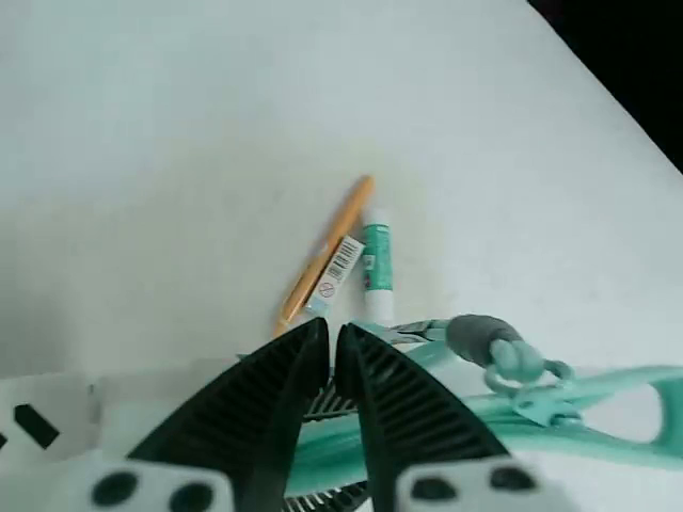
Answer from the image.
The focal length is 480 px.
straight-line distance the green-and-white glue stick at pixel x=377, y=267 to the orange pen at pixel x=327, y=256: 3.6 cm
straight-line distance pixel x=330, y=296 to pixel x=216, y=70: 19.7 cm
straight-line distance pixel x=296, y=296 to pixel x=425, y=237: 11.1 cm
straight-line distance pixel x=272, y=385 to pixel x=206, y=424: 1.9 cm
estimated depth of the green-and-white glue stick at pixel x=377, y=267: 33.7 cm
